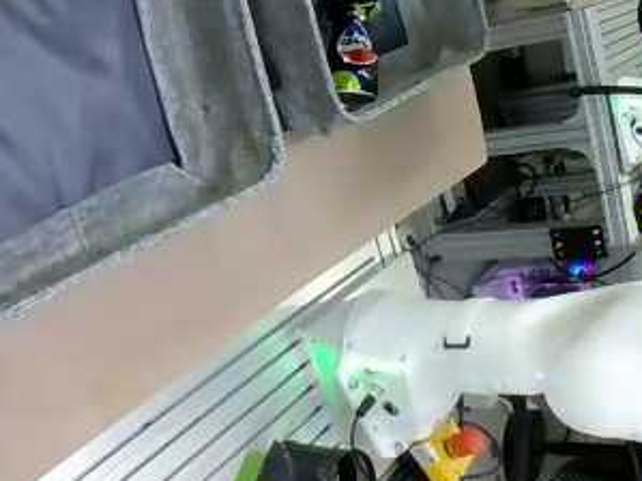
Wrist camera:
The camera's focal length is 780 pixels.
- What's the camera's distance to the surface at (232, 65)? Answer in centimeters. No need to be exact. Number only.
= 58
- Estimate, in the real 3D scene, the distance from the surface at (39, 273) to the surface at (520, 357). Answer in centimeters. No need to be exact. Number only.
= 53
- What's the depth to the surface at (48, 318)? Answer in centimeters. No need to be exact. Number only.
= 52
- Depth of the surface at (640, 342) from the viewer? Answer in centimeters. No need to be exact. Number only.
= 71
- Determine whether the surface at (503, 258) is positioned farther from the camera than the surface at (39, 273). Return a boolean.
= True
